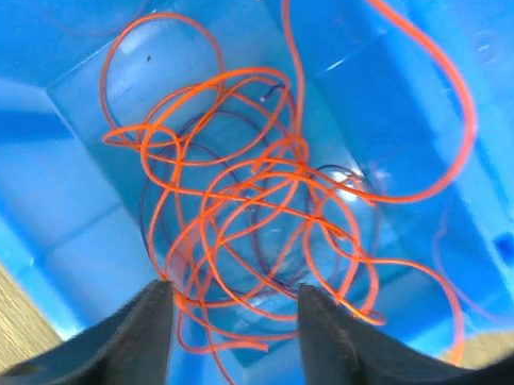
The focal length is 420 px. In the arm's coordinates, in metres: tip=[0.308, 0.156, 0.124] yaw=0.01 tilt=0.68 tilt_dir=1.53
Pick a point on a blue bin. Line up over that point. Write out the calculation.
Blue bin: at (4, 126)
Going straight down, the gripper lands at: (228, 240)
Gap right in the picture ≈ -0.091 m
Gap up in the picture ≈ 0.061 m
Picture right, in the arm's axes = (cos(yaw), sin(yaw)) = (cos(0.01), sin(0.01)) = (1.000, 0.010)
Picture up, in the arm's axes = (-sin(yaw), cos(yaw)) = (-0.010, 1.000)
Move = gap right × picture right + gap up × picture up = -0.091 × (1.000, 0.010) + 0.061 × (-0.010, 1.000) = (-0.092, 0.060) m
Target = tip + move = (0.308, 0.156) + (-0.092, 0.060) = (0.216, 0.216) m
Length of the move = √((-0.092)² + 0.060²) = 0.110 m
Lined up already (within 0.02 m)? 0.110 ≥ 0.02, so no
